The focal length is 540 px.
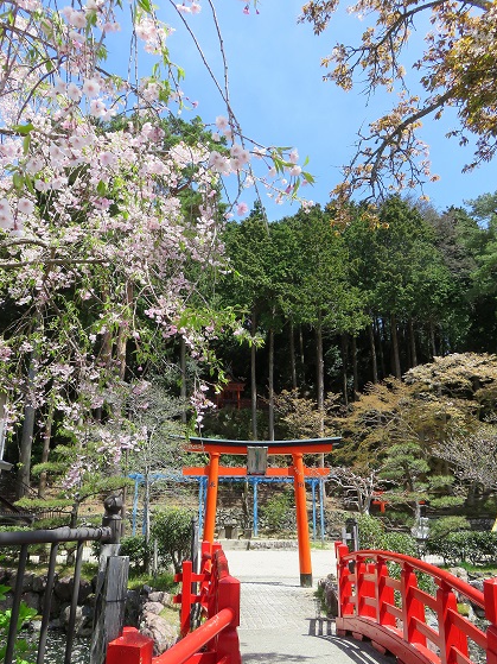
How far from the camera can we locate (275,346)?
3043 centimetres

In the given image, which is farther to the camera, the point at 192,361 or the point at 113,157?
the point at 192,361

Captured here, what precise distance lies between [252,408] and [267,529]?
7087 mm

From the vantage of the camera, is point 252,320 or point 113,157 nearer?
point 113,157

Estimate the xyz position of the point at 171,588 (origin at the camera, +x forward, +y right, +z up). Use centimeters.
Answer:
(1013, -147, -487)

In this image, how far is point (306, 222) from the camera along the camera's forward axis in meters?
26.2

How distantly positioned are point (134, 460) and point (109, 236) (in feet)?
31.8

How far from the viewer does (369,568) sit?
18.5ft

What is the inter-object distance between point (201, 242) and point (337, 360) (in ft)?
89.9

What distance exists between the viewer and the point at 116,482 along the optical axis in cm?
1101

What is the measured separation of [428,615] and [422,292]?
1956cm

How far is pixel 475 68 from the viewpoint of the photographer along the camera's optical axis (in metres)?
4.40

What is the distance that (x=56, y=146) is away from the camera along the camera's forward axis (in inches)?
87.2

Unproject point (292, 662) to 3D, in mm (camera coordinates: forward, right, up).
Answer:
(4403, 363, -2724)

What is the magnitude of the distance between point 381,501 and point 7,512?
12.4 metres

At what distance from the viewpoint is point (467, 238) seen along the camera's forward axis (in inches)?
1045

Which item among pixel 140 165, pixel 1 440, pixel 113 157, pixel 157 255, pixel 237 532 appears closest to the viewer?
pixel 113 157

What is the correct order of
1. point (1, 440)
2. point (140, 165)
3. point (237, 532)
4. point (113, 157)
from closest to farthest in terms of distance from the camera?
1. point (113, 157)
2. point (140, 165)
3. point (1, 440)
4. point (237, 532)

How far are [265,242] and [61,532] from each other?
23529 millimetres

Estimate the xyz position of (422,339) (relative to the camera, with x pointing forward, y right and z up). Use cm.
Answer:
(2901, 941, -39)

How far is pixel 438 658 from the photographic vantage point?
11.8 ft

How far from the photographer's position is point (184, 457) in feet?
61.8

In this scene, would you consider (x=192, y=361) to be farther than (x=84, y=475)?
Yes
